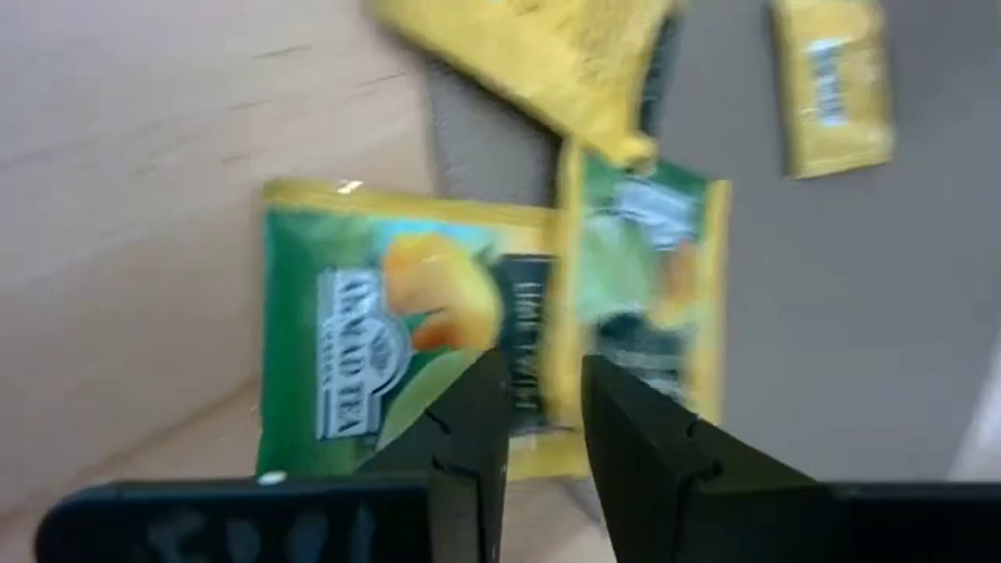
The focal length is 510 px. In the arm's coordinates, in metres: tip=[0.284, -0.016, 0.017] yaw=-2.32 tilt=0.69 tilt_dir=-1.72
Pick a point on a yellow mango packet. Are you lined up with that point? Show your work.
Yellow mango packet: pixel (634, 310)
Spot straight below the gripper: (531, 370)
Gap right in the picture: about 0.030 m
Gap up in the picture: about 0.014 m
Picture right, in the arm's axes = (cos(yaw), sin(yaw)) = (cos(-2.32), sin(-2.32)) = (-0.681, -0.732)
Picture up, in the arm's axes = (-sin(yaw), cos(yaw)) = (0.732, -0.681)
Move = gap right * picture right + gap up * picture up = 0.030 * (-0.681, -0.732) + 0.014 * (0.732, -0.681) = (-0.010, -0.031) m
Target = tip + move = (0.284, -0.016) + (-0.010, -0.031) = (0.274, -0.047) m
Length of the move = sqrt((-0.010)^2 + (-0.031)^2) = 0.033 m
Lined up (within 0.02 m)? 0.033 >= 0.02, so no
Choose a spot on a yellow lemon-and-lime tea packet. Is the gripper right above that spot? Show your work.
Yellow lemon-and-lime tea packet: pixel (435, 263)
Spot straight below the gripper: (531, 370)
Gap right in the picture: about -0.022 m
Gap up in the picture: about 0.024 m
Picture right, in the arm's axes = (cos(yaw), sin(yaw)) = (cos(-2.32), sin(-2.32)) = (-0.681, -0.732)
Picture up, in the arm's axes = (-sin(yaw), cos(yaw)) = (0.732, -0.681)
Move = gap right * picture right + gap up * picture up = -0.022 * (-0.681, -0.732) + 0.024 * (0.732, -0.681) = (0.033, 0.000) m
Target = tip + move = (0.284, -0.016) + (0.033, 0.000) = (0.317, -0.016) m
Length of the move = sqrt(0.033^2 + 0.000^2) = 0.033 m
Lined up (within 0.02 m)? 0.033 >= 0.02, so no
